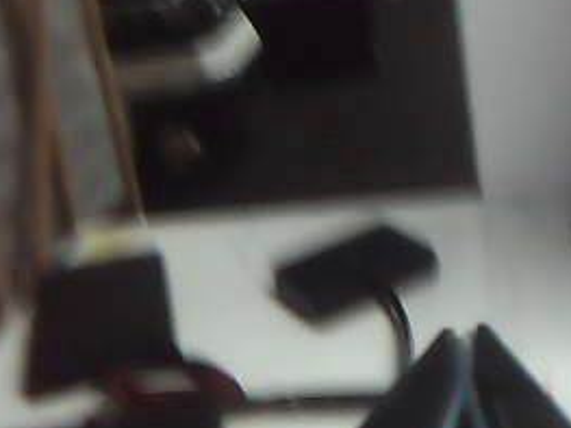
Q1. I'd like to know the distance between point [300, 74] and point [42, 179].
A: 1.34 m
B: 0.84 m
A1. A

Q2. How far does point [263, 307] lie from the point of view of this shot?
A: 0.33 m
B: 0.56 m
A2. B

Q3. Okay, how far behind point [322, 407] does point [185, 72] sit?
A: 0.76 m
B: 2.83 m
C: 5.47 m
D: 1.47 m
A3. B

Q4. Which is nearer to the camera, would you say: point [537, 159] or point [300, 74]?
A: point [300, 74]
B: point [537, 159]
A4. B

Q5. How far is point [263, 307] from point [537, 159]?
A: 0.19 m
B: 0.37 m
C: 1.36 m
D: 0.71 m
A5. A

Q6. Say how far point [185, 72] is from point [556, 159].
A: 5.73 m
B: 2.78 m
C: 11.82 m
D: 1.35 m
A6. B

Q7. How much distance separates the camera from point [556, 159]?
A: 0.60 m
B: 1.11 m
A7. A

